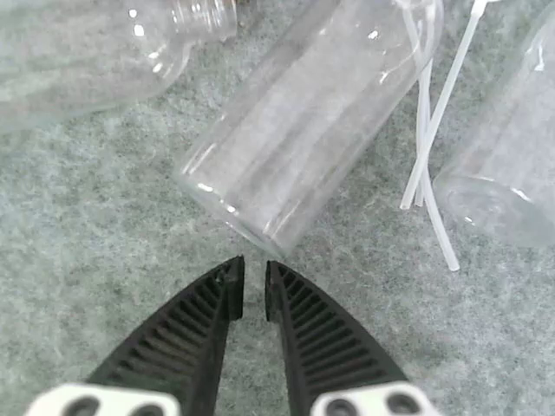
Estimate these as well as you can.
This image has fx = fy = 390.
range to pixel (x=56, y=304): 12.5 centimetres.
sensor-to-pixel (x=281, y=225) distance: 13.7 centimetres.
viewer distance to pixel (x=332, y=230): 14.0 centimetres.
